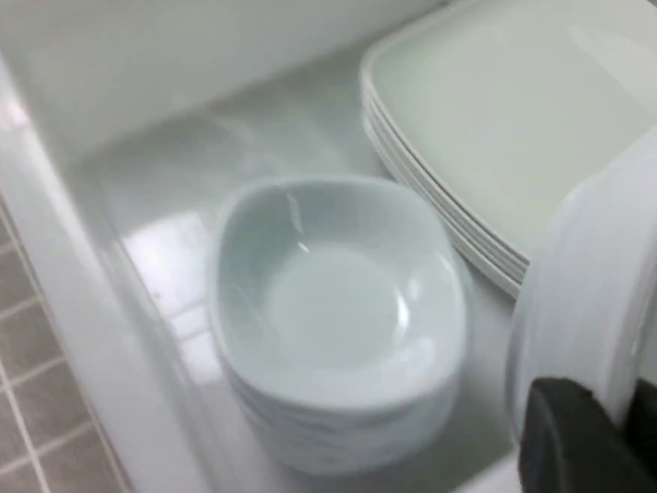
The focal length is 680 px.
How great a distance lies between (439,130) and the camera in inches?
18.25

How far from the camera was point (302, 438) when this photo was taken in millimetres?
325

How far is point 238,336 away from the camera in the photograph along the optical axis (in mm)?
334

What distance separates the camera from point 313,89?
56.4cm

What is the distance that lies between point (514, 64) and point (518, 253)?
169mm

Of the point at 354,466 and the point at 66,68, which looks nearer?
the point at 354,466

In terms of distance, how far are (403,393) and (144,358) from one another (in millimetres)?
118

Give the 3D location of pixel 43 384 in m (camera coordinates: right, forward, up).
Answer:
(-0.179, 0.434, -0.087)

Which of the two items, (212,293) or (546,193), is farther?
(546,193)

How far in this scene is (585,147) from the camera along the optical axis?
455mm

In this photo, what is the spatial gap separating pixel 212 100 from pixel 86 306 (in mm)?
288

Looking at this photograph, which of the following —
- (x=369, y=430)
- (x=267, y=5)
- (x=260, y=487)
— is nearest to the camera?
(x=369, y=430)

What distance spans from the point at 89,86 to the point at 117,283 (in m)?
0.237

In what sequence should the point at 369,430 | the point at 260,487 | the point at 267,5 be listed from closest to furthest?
the point at 369,430 → the point at 260,487 → the point at 267,5

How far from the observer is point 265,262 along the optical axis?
1.197ft

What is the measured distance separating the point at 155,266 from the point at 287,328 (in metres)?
0.164

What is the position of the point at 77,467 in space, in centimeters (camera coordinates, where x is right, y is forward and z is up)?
(-14.8, 40.6, -13.0)

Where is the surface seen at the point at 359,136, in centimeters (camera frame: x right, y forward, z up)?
(2.4, 53.8, 8.7)

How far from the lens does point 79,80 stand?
0.497m

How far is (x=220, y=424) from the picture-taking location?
41.9cm

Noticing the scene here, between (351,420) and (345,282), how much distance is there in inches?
3.10

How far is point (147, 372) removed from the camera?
298mm

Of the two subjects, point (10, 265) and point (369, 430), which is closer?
point (369, 430)
